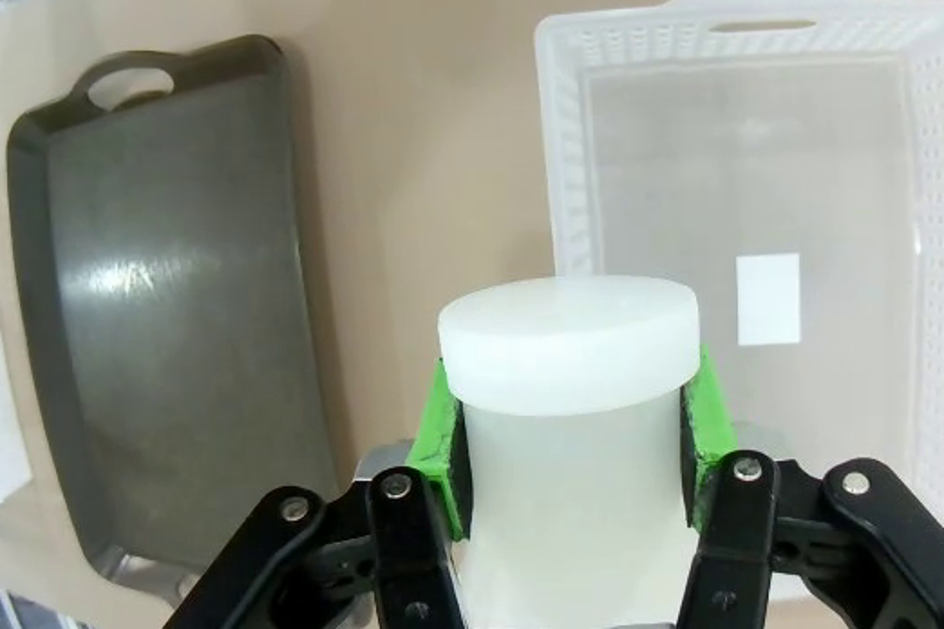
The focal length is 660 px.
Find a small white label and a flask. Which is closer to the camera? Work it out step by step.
Small white label: pixel (769, 299), depth ~ 35.6 cm
Flask: pixel (565, 355), depth ~ 11.7 cm
Depths: 11.7 < 35.6
Closer to the camera: flask
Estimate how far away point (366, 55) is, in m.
0.370
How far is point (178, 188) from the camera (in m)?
0.387
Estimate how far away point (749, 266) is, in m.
0.356
